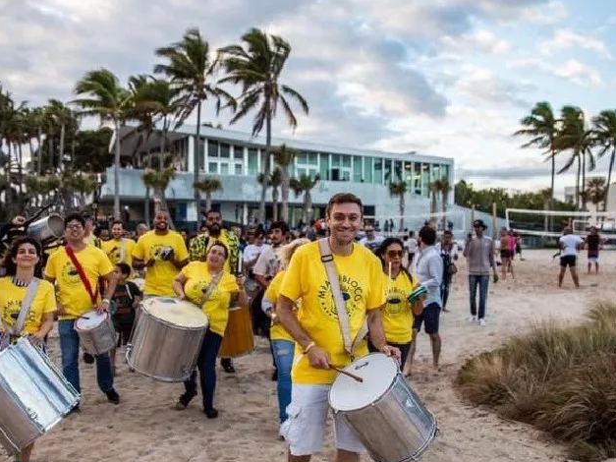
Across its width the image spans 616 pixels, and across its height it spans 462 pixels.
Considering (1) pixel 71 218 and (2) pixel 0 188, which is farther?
(2) pixel 0 188

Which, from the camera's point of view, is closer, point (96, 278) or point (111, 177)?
point (96, 278)

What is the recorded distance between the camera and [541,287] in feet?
53.2

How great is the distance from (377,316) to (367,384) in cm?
57

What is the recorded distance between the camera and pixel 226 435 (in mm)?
5362

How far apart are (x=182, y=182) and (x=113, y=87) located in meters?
8.12

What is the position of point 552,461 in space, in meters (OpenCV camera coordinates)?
(2.01, 1.90, 4.85)

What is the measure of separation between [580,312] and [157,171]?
117 feet

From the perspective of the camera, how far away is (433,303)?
783cm

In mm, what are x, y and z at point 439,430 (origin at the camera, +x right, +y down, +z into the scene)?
(1252, 1891, 5637)

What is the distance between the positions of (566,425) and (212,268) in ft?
11.8

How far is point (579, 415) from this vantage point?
5324 mm

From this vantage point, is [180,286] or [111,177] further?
[111,177]

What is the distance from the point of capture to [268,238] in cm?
932

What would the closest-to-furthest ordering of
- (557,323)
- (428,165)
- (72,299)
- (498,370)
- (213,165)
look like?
1. (72,299)
2. (498,370)
3. (557,323)
4. (213,165)
5. (428,165)

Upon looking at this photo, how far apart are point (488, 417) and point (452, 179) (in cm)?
5579

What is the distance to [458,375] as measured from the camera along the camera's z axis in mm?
7504

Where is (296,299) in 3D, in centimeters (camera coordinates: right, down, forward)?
(-7, 38, 337)

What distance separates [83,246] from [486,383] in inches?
178

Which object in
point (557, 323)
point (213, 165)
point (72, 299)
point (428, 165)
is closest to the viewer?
point (72, 299)

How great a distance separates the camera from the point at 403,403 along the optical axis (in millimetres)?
3054

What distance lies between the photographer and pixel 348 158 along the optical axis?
175 feet

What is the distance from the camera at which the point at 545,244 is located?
38.4 metres
